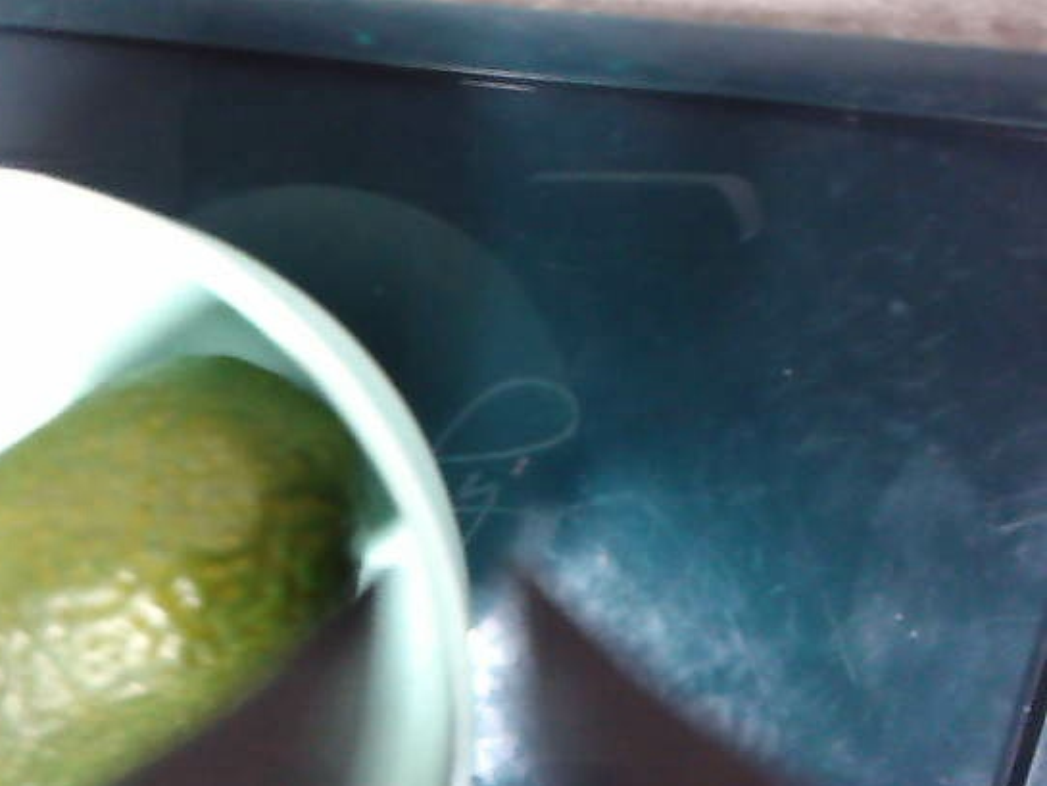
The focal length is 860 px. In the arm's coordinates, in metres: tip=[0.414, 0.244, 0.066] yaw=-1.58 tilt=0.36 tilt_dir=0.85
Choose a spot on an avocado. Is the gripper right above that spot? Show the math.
Avocado: pixel (125, 575)
Going straight down, the gripper lands at: (454, 588)
Gap right in the picture ≈ -0.027 m
Gap up in the picture ≈ 0.012 m
Picture right, in the arm's axes = (cos(yaw), sin(yaw)) = (cos(-1.58), sin(-1.58)) = (-0.009, -1.000)
Picture up, in the arm's axes = (-sin(yaw), cos(yaw)) = (1.000, -0.009)
Move = gap right · picture right + gap up · picture up = -0.027 · (-0.009, -1.000) + 0.012 · (1.000, -0.009) = (0.012, 0.027) m
Target = tip + move = (0.414, 0.244) + (0.012, 0.027) = (0.426, 0.271) m
Length of the move = √(0.012² + 0.027²) = 0.030 m
Lined up (within 0.02 m)? 0.030 ≥ 0.02, so no
